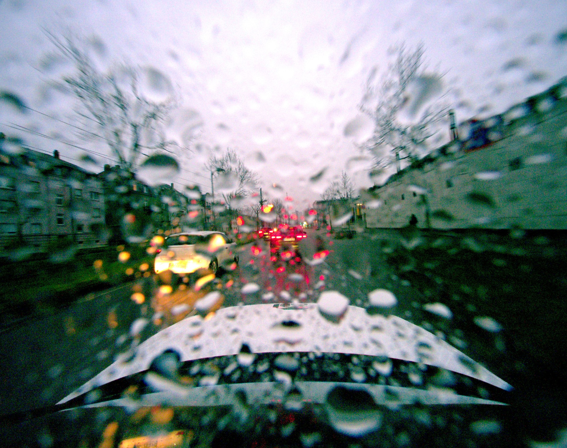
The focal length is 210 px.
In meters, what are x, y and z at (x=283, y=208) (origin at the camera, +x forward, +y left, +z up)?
(9.49, 0.18, 0.65)

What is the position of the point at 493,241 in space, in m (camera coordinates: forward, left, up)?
(9.49, -9.21, -0.82)

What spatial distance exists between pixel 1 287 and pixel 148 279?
4.45 metres

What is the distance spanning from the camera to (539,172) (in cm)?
979

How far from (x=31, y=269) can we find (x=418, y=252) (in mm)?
19103

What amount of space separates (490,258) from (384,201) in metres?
23.9

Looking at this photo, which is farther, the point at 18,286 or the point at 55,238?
the point at 55,238

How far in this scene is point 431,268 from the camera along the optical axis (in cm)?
517

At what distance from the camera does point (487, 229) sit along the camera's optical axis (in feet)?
41.7

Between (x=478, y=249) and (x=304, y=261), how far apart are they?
6104mm

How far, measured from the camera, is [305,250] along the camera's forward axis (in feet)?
30.7

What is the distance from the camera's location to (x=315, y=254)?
30.9ft

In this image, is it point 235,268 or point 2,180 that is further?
point 2,180

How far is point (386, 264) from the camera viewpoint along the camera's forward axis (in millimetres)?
6886

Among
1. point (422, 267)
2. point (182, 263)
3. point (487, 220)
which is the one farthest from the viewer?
point (487, 220)

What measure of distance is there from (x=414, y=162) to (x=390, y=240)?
10606 millimetres

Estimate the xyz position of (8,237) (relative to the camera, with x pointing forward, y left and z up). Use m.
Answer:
(28.13, 36.98, -1.93)

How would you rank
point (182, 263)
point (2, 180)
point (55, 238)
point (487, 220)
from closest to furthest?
point (182, 263) → point (487, 220) → point (2, 180) → point (55, 238)

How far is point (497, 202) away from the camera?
39.2ft

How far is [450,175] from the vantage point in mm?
3803

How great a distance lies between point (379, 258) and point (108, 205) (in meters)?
60.2

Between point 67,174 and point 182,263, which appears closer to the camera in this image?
point 182,263

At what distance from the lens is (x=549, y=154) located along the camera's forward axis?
30.6 ft
